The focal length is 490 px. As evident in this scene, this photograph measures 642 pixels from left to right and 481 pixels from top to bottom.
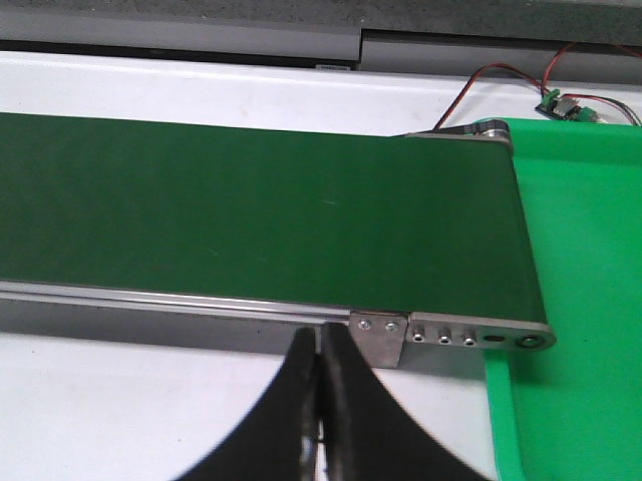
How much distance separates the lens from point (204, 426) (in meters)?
0.306

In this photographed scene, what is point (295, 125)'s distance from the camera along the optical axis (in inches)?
19.19

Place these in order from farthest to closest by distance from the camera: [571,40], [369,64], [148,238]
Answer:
[369,64], [571,40], [148,238]

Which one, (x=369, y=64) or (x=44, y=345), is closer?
(x=44, y=345)

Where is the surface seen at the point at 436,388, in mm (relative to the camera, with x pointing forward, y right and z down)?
(321, 77, 103)

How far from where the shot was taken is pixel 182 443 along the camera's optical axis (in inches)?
11.79

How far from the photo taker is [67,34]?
0.548 metres

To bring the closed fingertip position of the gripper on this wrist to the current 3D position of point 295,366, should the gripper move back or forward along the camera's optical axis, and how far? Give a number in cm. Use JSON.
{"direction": "back", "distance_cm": 2.5}

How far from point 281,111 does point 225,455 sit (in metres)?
0.460

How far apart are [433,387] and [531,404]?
0.060 meters

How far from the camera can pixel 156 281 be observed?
0.291 m

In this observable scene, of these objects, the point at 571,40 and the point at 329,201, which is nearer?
the point at 329,201

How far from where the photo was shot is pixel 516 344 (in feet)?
0.929

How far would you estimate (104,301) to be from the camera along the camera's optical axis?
0.292 metres

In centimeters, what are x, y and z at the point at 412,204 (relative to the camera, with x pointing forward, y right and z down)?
(32.9, 6.4, -1.6)

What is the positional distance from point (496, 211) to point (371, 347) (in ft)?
0.395

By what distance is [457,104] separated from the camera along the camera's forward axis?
19.94 inches

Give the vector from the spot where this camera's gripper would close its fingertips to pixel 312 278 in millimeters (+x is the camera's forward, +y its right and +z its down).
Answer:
(177, -6, -3)

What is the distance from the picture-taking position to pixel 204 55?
0.557m

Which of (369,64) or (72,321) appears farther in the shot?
(369,64)

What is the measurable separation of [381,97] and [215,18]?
7.31 inches

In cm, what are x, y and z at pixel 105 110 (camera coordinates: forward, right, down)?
(50.0, -21.3, -11.9)

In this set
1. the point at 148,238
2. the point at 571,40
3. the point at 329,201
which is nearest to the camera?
the point at 148,238

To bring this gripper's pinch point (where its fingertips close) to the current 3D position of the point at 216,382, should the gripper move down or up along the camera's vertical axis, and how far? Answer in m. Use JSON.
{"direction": "down", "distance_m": 0.068}

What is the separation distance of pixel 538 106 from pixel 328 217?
0.301 metres

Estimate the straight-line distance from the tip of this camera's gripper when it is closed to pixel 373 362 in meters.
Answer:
0.216

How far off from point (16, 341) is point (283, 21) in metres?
0.365
